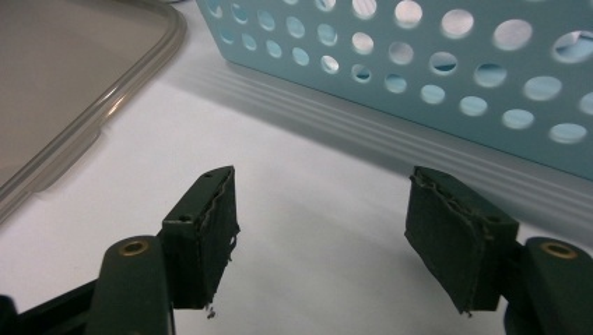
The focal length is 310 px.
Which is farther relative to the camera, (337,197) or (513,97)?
(337,197)

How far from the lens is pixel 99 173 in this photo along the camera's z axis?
0.15m

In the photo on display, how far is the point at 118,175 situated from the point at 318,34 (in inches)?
4.48

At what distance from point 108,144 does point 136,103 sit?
28 mm

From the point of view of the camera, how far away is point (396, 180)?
0.410 ft

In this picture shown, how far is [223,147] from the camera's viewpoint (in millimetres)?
147

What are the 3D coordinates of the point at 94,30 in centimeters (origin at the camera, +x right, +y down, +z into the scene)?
(-14.2, -9.7, 21.3)

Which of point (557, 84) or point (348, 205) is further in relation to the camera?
point (348, 205)

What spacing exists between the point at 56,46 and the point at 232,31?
5.80 inches

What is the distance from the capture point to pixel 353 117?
14.4 centimetres

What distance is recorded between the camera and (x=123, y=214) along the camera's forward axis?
0.14 m

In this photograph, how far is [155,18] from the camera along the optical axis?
0.21 metres

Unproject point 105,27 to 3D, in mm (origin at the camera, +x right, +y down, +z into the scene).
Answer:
(-134, -99, 213)

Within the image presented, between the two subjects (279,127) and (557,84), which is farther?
(279,127)

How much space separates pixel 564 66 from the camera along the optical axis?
84 mm

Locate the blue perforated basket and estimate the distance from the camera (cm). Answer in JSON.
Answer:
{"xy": [449, 63], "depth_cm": 10.6}

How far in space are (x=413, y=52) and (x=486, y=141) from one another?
0.162 feet

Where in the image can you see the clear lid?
(76,77)

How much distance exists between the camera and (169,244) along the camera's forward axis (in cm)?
6.6
